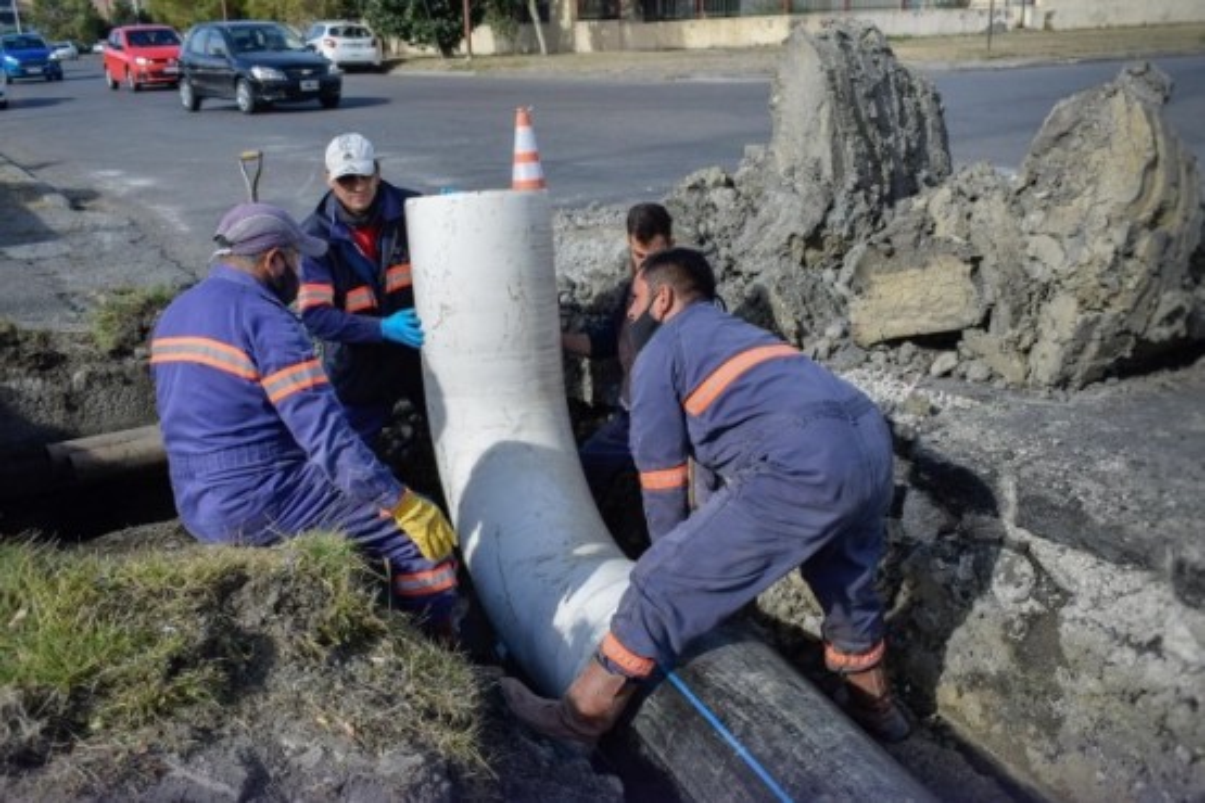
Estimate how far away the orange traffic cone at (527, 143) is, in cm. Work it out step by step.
Edge pixels: (528, 107), (528, 190)
Physical span: about 34.8 cm
Span in pixels = 190 - 107 = 83 px
Focal length: about 1120 px
Depth = focal length * physical span / span in pixels = 1120 * 34.8 / 83 = 469.6 cm
